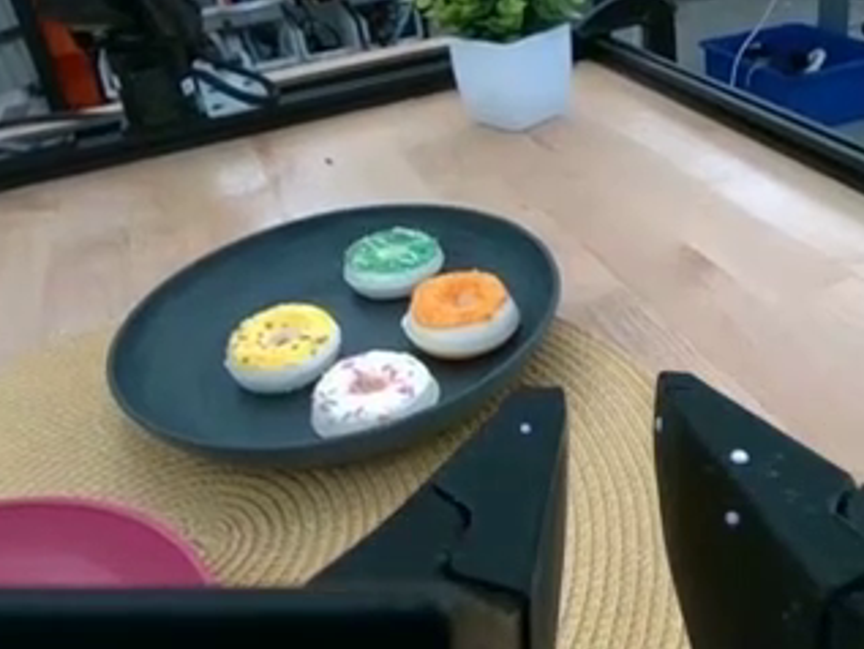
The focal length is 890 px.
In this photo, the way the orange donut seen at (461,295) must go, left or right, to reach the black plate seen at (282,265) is left.
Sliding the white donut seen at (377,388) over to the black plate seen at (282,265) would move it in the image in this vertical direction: up.
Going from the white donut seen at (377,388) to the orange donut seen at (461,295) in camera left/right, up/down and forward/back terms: 1.1 inches right, 1.3 inches up and 1.8 inches forward.
